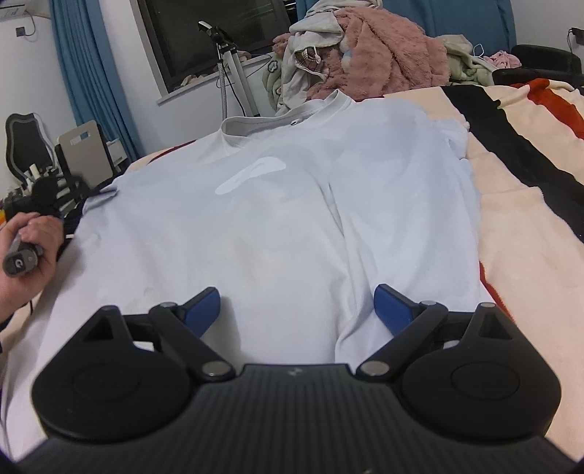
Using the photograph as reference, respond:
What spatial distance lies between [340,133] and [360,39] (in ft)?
2.418

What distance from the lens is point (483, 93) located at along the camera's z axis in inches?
14.25

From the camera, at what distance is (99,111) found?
144.7cm

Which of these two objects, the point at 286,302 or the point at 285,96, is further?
the point at 285,96

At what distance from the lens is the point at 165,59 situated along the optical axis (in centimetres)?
144.4

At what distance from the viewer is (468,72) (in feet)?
2.754

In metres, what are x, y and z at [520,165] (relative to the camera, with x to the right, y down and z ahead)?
(0.253, -0.070, 0.223)

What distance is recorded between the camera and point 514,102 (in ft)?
1.052

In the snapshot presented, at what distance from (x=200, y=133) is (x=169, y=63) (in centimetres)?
58.3

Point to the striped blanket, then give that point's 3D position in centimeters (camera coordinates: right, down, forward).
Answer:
(526,219), at (19.1, -0.6, 16.5)

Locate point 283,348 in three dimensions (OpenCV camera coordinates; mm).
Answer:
(-7, 63, 131)

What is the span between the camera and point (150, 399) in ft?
0.147

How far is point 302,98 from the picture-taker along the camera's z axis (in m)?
1.053

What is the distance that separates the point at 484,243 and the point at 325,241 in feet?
0.392

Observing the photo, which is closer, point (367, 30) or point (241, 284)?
point (241, 284)

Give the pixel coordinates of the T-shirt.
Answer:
[277, 226]

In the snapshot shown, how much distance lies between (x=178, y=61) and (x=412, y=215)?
191.6 centimetres

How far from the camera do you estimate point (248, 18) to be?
1307 mm

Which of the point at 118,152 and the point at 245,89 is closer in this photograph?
the point at 245,89
